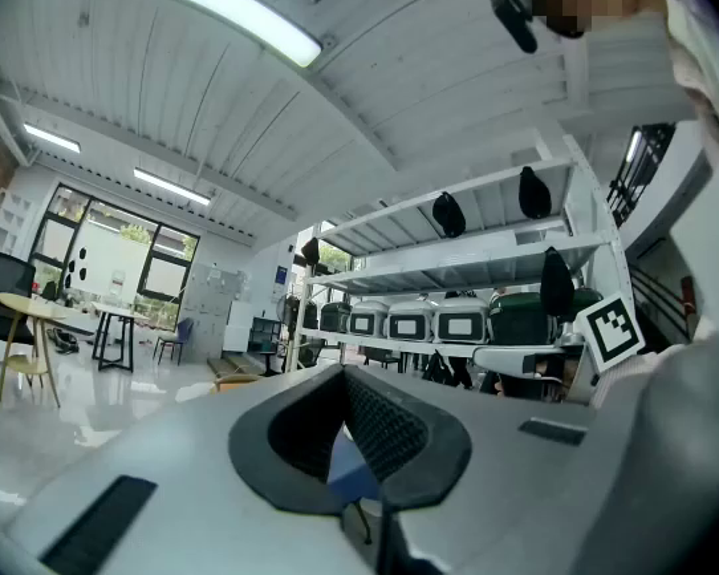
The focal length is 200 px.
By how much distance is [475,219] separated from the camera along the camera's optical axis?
4.219 feet

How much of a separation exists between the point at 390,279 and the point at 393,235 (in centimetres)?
45.1

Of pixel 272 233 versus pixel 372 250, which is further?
pixel 272 233

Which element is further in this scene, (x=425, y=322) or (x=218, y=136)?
(x=218, y=136)

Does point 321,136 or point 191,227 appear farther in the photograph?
point 191,227

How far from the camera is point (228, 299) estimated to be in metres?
3.52

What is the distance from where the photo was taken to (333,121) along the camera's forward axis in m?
1.53

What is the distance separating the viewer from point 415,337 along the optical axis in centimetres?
113.5

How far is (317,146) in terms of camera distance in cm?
184.8

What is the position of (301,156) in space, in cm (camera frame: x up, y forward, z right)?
(152.6, 197.5, -65.0)

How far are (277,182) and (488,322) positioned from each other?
2.85 metres

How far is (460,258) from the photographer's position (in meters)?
0.92

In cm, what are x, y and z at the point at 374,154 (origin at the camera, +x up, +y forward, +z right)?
(128.0, 170.4, 17.0)

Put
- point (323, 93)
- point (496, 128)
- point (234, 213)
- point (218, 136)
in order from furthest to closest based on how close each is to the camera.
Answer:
point (234, 213) > point (218, 136) > point (496, 128) > point (323, 93)

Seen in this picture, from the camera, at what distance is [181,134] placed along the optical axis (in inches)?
55.15

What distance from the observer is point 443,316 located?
108.0 centimetres

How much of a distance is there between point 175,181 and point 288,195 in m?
1.93

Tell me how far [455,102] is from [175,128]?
9.637 ft

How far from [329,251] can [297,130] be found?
16.355 ft

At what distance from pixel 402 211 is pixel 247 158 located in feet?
6.87

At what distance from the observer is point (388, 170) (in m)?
1.92

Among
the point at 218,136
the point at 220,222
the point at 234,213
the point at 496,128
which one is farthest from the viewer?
the point at 220,222

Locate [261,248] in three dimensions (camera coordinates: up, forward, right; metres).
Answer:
(0.847, 4.105, -2.179)
